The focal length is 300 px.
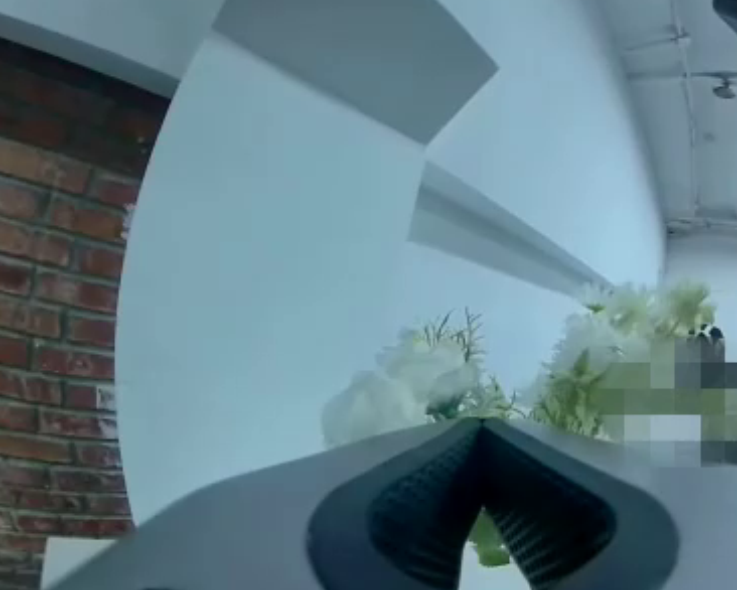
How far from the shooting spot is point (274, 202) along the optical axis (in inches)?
16.85

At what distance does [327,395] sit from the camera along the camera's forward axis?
20.30 inches

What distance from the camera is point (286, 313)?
18.28 inches

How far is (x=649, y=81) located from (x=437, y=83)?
7.588ft

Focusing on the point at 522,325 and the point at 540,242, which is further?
the point at 522,325

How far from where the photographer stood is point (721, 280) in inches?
92.25

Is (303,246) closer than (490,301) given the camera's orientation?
Yes

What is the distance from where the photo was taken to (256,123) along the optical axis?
0.392 meters

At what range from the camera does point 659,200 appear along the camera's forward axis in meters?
2.467

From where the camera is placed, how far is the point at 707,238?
256.9cm

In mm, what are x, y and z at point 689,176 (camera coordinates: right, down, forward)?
(3350, -1322, 1917)

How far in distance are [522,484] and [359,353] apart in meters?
0.467

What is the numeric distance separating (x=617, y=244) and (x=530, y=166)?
3.951ft

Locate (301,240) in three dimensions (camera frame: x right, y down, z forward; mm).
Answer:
(-99, -77, 456)

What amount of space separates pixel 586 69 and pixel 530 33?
58.4 centimetres

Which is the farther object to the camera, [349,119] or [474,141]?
[474,141]

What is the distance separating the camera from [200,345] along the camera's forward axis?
1.342ft

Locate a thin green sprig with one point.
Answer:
[488, 538]
